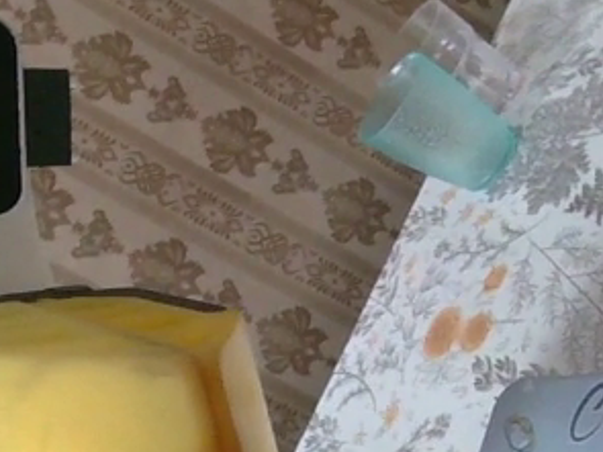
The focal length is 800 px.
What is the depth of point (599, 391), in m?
0.282
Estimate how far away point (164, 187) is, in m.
0.722
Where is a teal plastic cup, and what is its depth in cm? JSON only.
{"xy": [426, 119], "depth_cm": 56.0}
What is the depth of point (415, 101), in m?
0.558
